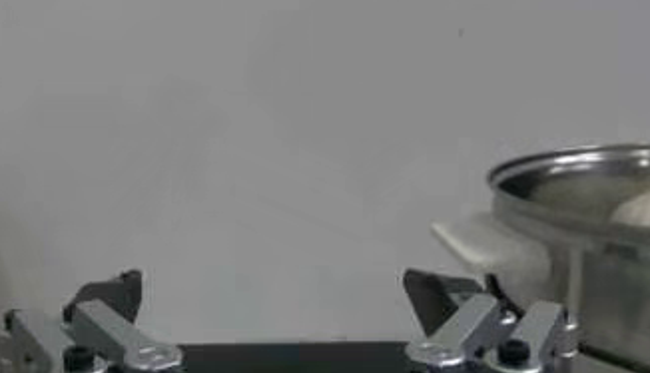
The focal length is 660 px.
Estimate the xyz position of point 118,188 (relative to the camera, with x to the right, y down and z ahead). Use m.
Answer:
(-0.221, 0.002, 0.680)

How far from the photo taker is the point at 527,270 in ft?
1.232

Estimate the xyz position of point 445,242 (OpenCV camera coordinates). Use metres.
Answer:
(0.070, 0.032, 0.408)

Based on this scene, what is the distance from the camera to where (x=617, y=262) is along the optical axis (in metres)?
0.336

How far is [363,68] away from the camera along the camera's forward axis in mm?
674

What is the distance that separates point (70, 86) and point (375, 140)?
32.4cm

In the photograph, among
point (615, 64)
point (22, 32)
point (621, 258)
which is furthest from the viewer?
point (615, 64)

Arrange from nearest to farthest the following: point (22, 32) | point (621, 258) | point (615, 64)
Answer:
1. point (621, 258)
2. point (22, 32)
3. point (615, 64)

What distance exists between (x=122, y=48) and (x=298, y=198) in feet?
0.791

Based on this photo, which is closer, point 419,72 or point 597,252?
point 597,252

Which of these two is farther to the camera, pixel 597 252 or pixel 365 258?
pixel 365 258

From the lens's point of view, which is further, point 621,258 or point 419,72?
point 419,72

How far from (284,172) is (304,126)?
0.053 metres

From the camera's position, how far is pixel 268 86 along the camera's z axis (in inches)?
26.39

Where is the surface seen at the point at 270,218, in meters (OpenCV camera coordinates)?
(-0.060, 0.033, 0.699)

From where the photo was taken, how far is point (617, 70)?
2.277ft

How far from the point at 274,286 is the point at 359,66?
25.0cm

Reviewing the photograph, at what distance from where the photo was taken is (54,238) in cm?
68.5

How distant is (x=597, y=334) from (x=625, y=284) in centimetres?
3.2

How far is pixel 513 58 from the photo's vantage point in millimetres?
684

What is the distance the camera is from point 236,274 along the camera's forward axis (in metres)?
0.709

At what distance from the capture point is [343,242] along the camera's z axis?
71.1 cm

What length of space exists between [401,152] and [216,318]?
0.267m
